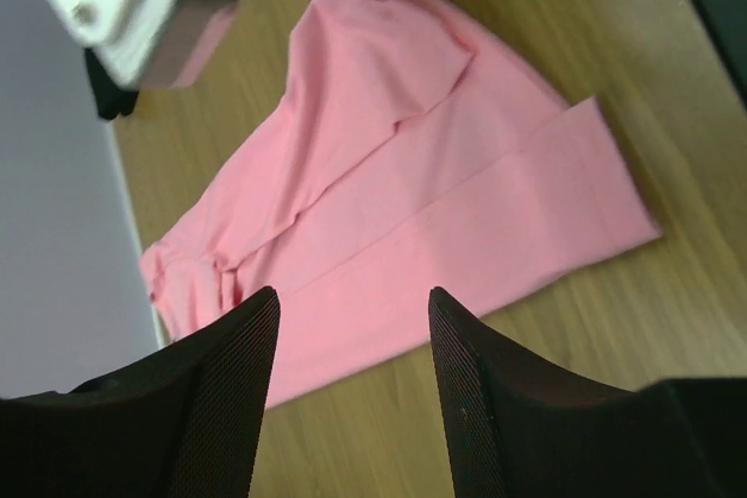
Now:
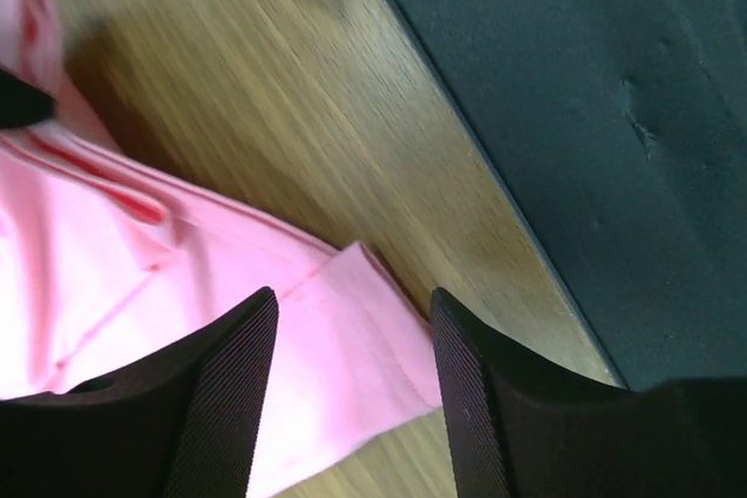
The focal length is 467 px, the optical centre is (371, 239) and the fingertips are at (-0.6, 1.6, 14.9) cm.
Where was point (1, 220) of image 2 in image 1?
[296, 87]
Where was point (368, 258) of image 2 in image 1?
[594, 111]
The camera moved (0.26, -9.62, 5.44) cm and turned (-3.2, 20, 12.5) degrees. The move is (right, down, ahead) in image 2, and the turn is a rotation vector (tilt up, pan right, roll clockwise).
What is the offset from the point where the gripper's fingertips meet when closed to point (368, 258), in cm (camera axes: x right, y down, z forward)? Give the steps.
In image 1: (594, 111)
Lens distortion: small
Without the rotation = (594, 111) rotated by (3.2, -20, -12.5) degrees = (387, 69)
Disparity in y = 69 − 258 = -189 px
Pixels from centre = 69 − 239 = -170 px
Depth = (focal length × move down − pixels from centre × move ahead) ÷ disparity = (467 × (-9.62) − (-170) × 5.44) ÷ (-189) = (-4492.54 − (-924.8)) ÷ (-189) = -3567.74 ÷ (-189) = 18.9 cm
Right of the camera = (x − centre x) × depth ÷ focal length = (368 − 371) × 18.9 ÷ 467 = -0.1 cm
Down from the camera = (y − centre y) × depth ÷ focal length = (258 − 239) × 18.9 ÷ 467 = 0.8 cm
Offset = (right, down, depth) − fingertips = (-0.1, 0.8, 18.9) − (-0.6, 1.6, 14.9) = (0.5, -0.8, 4.0) cm
Is that point where the fingertips would close? no
